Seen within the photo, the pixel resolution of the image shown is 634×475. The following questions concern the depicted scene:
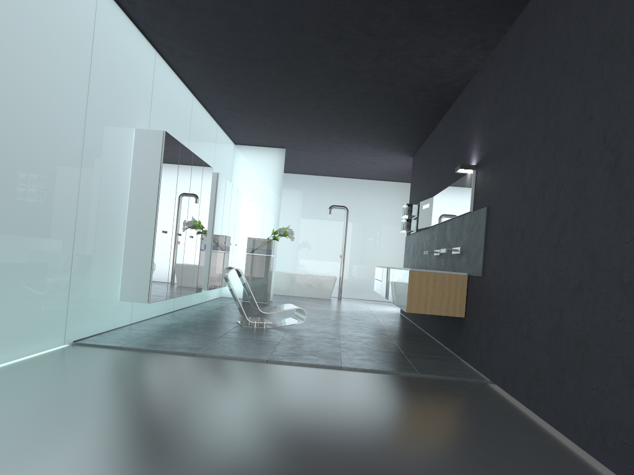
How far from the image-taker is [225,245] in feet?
37.4

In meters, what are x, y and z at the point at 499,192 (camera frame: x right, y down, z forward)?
(1.95, -0.61, 5.85)

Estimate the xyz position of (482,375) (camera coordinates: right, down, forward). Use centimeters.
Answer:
(178, 136, 590)

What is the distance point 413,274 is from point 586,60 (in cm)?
345

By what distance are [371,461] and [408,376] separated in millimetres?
2589

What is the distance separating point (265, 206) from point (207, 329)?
6218 mm

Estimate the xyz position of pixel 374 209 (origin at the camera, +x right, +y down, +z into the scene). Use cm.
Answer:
(182, -126, 1722)

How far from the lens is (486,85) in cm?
678

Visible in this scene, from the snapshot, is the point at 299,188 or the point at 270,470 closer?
the point at 270,470

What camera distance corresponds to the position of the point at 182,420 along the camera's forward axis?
3.52 metres

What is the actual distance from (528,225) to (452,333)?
9.63 feet

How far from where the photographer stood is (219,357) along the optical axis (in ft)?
18.8

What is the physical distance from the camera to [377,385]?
5068mm

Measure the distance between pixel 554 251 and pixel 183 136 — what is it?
666cm

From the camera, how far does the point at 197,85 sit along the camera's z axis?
8990mm

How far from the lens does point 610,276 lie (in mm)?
3365

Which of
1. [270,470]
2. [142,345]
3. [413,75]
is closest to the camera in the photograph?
[270,470]

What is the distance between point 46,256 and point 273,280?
8.44m

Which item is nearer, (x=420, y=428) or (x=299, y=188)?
(x=420, y=428)

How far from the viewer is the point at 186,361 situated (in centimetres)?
540

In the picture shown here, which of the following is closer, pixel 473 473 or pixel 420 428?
pixel 473 473

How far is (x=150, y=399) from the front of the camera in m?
3.93

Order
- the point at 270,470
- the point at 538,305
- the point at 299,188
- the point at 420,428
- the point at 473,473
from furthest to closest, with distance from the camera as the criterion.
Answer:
1. the point at 299,188
2. the point at 538,305
3. the point at 420,428
4. the point at 473,473
5. the point at 270,470
